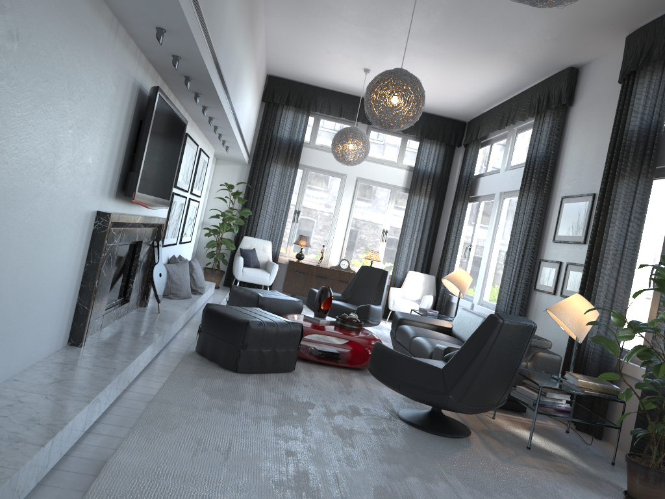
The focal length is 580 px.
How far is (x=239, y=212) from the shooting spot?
26.4 feet

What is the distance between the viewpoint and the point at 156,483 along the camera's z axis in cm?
214

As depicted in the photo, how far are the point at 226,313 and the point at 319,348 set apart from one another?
126 cm

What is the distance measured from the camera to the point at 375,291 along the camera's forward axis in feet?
21.9

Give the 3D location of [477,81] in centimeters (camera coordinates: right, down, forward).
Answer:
(178, -178, 707)

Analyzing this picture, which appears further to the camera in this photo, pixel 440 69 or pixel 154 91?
pixel 440 69

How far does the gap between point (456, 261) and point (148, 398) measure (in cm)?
593

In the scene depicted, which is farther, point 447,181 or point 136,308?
point 447,181

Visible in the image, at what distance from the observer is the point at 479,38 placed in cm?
576

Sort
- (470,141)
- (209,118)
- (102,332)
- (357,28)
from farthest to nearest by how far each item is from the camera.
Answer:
(470,141), (357,28), (209,118), (102,332)

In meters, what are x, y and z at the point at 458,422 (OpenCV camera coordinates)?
(0.83, 1.28, 3.77)

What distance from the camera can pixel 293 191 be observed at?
8.97 m

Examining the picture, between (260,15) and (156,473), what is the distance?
4914 millimetres

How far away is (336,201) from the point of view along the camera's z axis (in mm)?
9014

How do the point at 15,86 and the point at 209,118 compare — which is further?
the point at 209,118

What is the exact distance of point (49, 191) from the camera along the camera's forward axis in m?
2.50

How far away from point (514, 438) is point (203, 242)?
6035mm

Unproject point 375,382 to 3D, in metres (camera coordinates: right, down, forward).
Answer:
(0.34, 1.22, 4.49)

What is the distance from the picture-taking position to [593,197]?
5.15 metres

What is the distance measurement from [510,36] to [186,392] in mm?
4393

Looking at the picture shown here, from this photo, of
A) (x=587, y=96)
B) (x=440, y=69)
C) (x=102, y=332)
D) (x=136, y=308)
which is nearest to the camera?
(x=102, y=332)

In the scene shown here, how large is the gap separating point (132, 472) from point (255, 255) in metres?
6.22

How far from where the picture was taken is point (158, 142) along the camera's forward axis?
3.81 m
